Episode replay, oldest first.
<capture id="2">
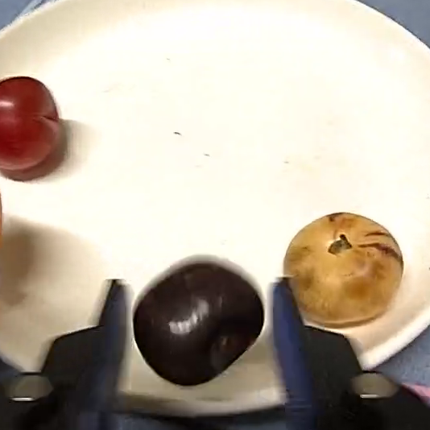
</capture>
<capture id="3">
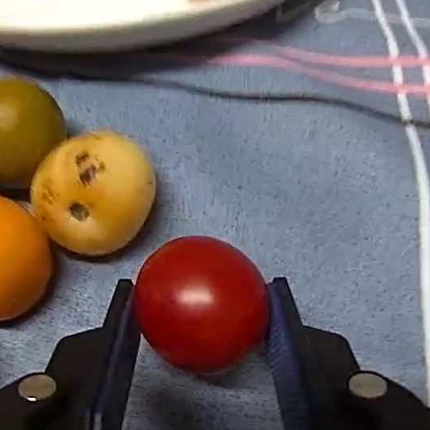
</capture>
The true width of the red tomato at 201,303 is 3.0 centimeters.
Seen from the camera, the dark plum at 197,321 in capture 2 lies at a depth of 10.7 centimeters.
